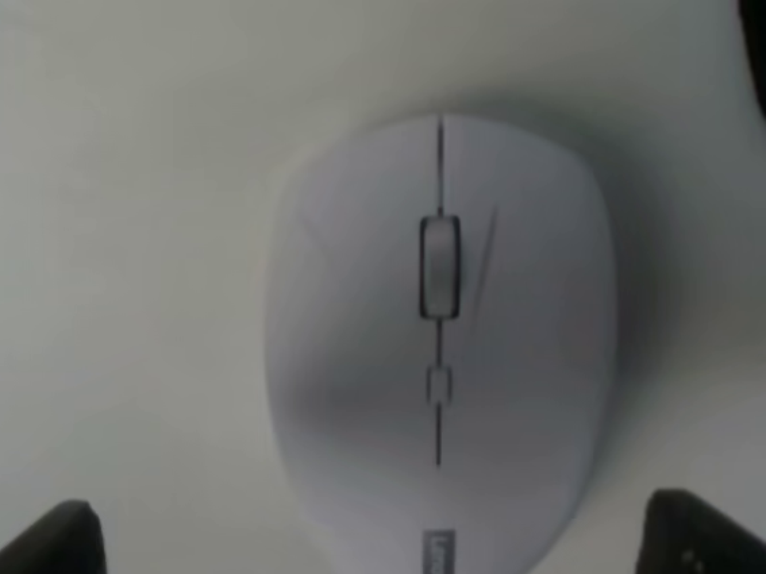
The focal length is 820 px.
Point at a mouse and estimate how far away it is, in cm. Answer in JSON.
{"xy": [439, 297], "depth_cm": 13.5}
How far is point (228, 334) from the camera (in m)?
0.167
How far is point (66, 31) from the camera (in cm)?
14.2
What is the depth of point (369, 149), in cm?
13.6
